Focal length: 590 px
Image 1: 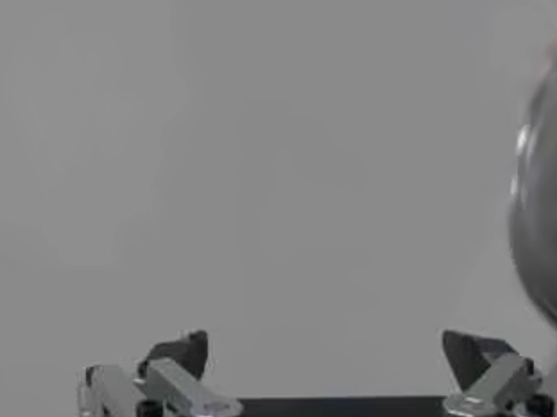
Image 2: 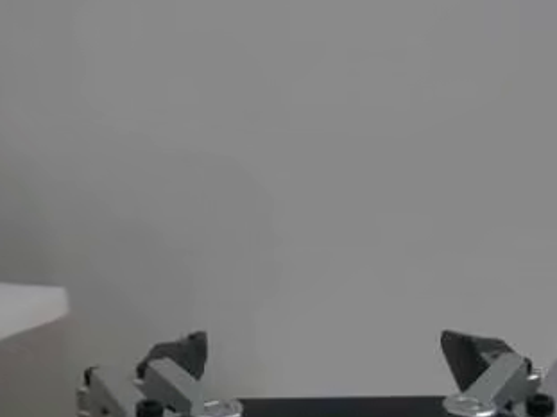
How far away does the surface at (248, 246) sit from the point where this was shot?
The surface at (248, 246) is at a depth of 659 mm.

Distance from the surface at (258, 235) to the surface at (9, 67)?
The distance of the surface at (9, 67) from the surface at (258, 235) is about 351 mm.

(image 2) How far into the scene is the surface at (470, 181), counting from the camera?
Along the camera's viewing axis, the surface at (470, 181) is 595 mm out.

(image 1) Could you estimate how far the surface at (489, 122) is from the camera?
The surface at (489, 122) appears at a camera distance of 591 mm.

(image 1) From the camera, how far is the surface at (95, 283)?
In camera coordinates, the surface at (95, 283) has a depth of 567 mm.

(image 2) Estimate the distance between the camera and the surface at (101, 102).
The camera's distance to the surface at (101, 102) comes out to 670 mm.

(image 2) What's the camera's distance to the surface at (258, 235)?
The surface at (258, 235) is at a depth of 654 mm.

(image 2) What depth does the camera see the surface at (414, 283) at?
The surface at (414, 283) lies at roughly 625 mm from the camera.

